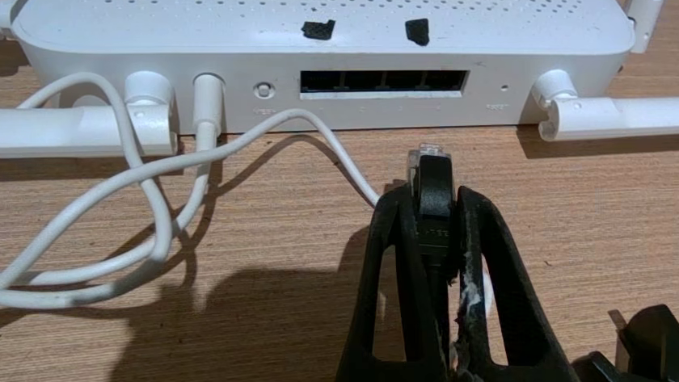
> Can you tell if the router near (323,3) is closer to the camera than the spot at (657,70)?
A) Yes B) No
A
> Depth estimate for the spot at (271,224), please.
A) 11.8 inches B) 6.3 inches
B
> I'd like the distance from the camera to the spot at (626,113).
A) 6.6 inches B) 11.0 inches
A
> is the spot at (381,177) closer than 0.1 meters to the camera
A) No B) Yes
A
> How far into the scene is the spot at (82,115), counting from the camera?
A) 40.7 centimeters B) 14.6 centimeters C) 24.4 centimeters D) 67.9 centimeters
B
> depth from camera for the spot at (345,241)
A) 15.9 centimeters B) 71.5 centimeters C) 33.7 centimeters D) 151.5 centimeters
A
